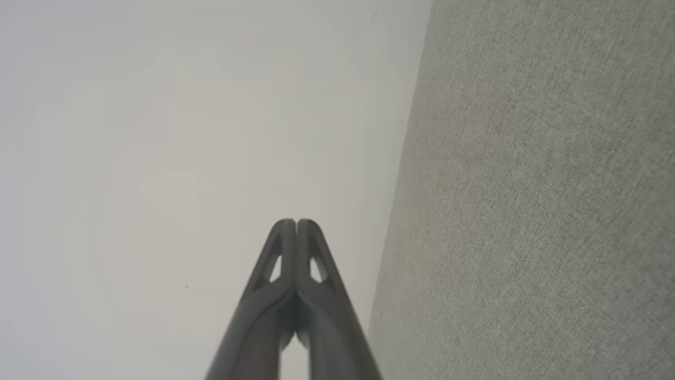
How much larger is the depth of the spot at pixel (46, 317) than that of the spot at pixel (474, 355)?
Roughly 38.1cm.
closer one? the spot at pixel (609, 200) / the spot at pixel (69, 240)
The spot at pixel (609, 200).
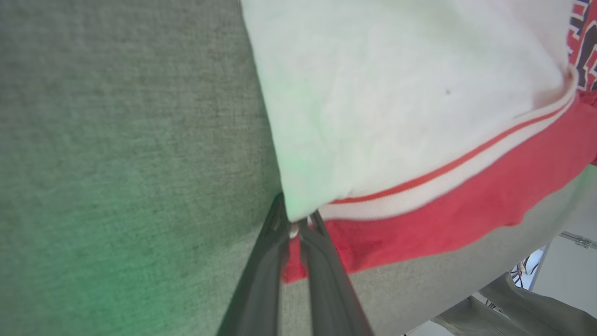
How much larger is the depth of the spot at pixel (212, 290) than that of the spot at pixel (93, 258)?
Roughly 2.1cm.
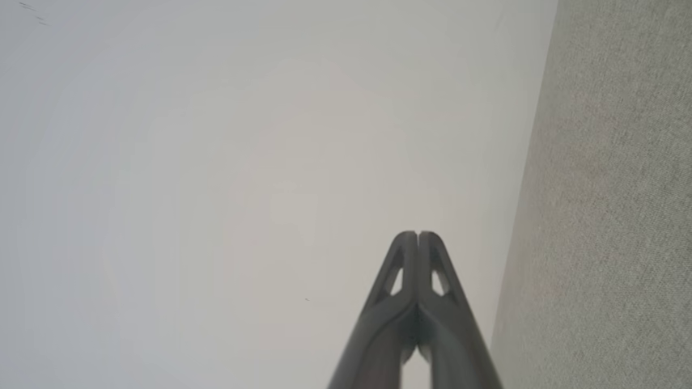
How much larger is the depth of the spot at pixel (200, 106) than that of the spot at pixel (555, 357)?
Roughly 24.8cm.
